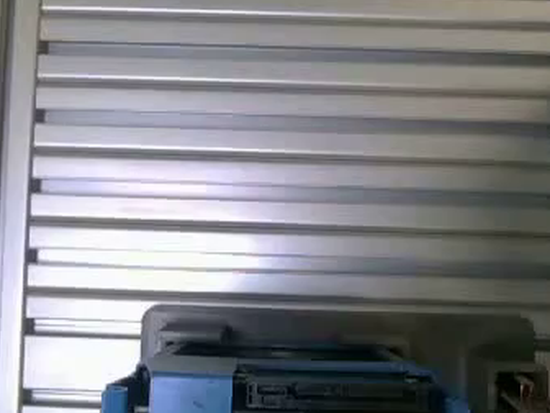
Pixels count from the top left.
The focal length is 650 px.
Point (53, 405) is how far from the camera? Its depth is about 35.5cm.
What's the camera's distance to point (341, 5)? Roughly 37.2cm from the viewpoint.
Please tell me the depth of point (58, 348) as seen from the camera. 35.6cm, roughly.
Distance from camera to point (473, 94): does it exceed 73cm? Yes or no? No.
How far is point (58, 348) located from point (82, 30)? The distance is about 18.2cm.
Determine whether point (459, 74) is located at a distance greater than 20cm from the camera. Yes or no? Yes.
From where this photo was taken, how far away is point (82, 30)? Approximately 37.3cm.
